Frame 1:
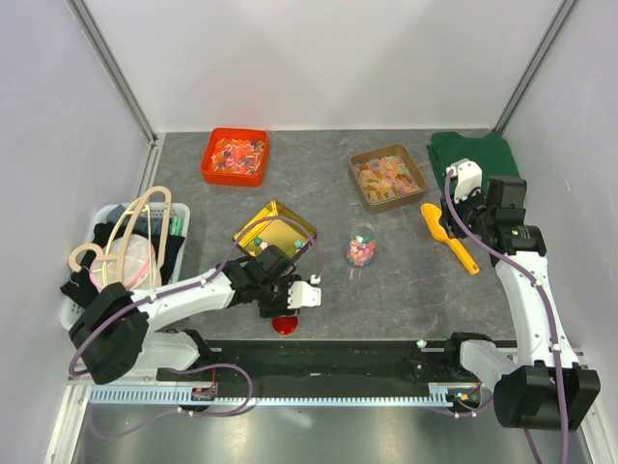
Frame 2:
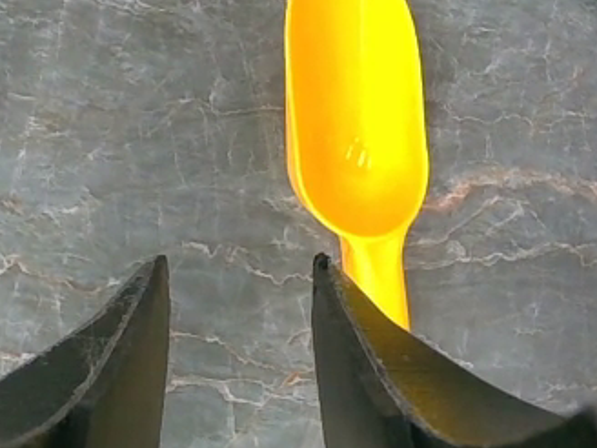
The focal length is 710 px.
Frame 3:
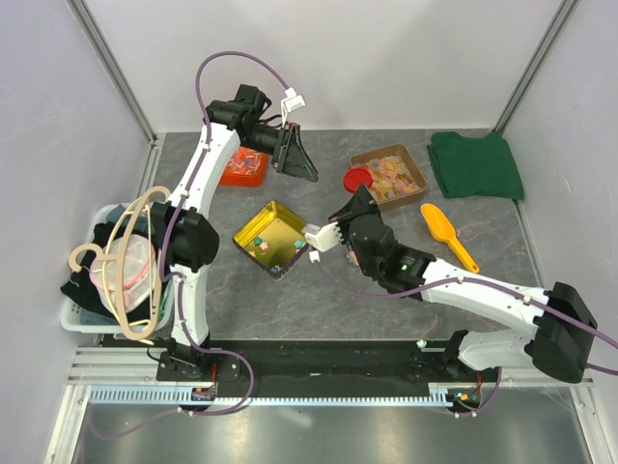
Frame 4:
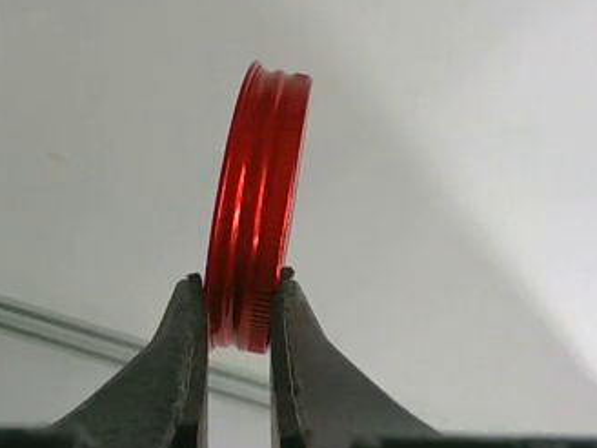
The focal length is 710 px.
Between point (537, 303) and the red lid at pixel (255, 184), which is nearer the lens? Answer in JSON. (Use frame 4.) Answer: {"result": "red lid at pixel (255, 184)"}
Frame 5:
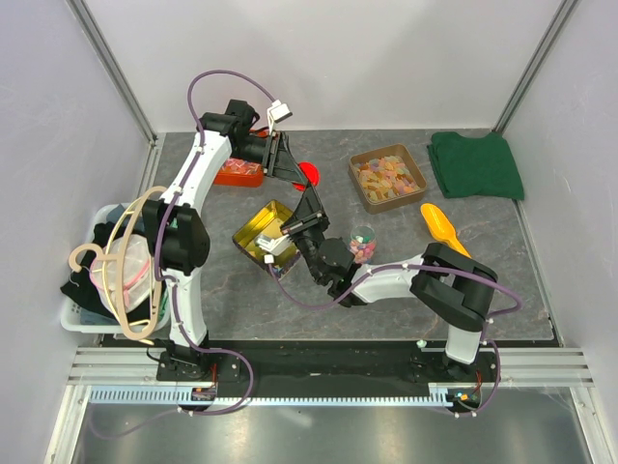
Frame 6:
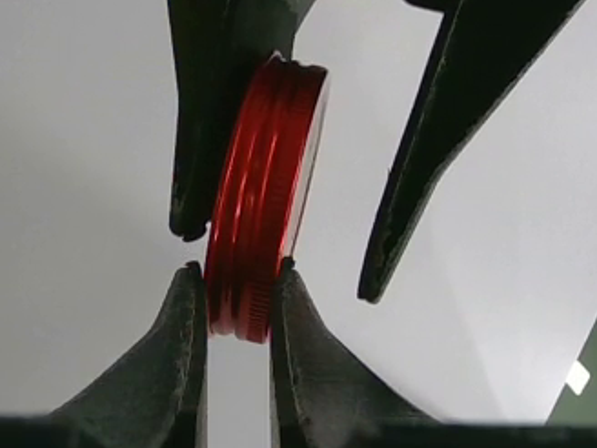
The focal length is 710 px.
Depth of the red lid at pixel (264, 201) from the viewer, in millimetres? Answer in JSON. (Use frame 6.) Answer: {"result_mm": 133}
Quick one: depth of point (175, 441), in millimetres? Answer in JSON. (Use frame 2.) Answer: {"result_mm": 332}
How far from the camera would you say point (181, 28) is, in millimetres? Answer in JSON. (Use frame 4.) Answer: {"result_mm": 599}
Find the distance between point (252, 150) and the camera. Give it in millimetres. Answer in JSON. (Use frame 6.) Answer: {"result_mm": 134}
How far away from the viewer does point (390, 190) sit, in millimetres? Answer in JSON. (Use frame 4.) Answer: {"result_mm": 677}
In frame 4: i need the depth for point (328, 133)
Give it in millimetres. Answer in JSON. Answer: {"result_mm": 648}
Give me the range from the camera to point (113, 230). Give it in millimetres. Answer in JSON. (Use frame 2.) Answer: {"result_mm": 325}
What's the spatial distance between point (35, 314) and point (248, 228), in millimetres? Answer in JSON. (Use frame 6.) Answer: {"result_mm": 597}
